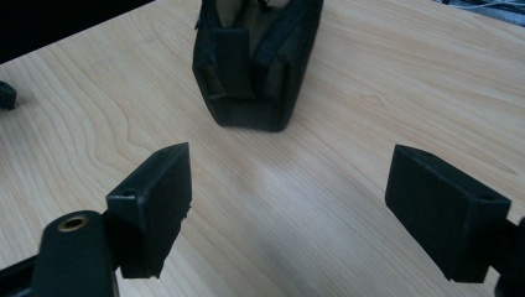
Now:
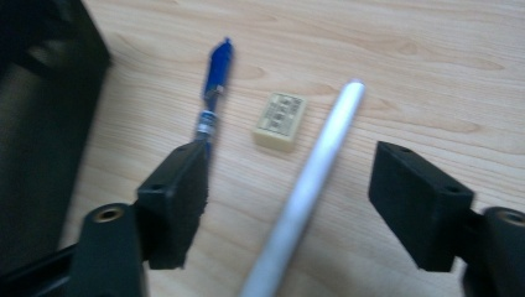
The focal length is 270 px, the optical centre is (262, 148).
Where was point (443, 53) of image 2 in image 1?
out of view
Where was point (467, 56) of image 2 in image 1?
out of view
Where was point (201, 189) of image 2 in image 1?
on the gripper
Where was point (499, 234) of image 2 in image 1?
on the gripper
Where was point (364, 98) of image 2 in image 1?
out of view
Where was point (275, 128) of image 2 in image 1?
out of view
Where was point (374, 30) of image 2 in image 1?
out of view
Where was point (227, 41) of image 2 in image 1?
out of view
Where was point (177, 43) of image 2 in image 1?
out of view
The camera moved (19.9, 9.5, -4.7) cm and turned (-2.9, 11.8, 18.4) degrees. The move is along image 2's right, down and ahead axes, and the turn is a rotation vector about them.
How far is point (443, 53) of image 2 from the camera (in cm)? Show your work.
Same point in image 1: out of view, so can't triangulate
Depth by eye: about 18.8 cm
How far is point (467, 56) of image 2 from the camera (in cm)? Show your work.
Same point in image 1: out of view, so can't triangulate
Depth by eye: about 18.5 cm
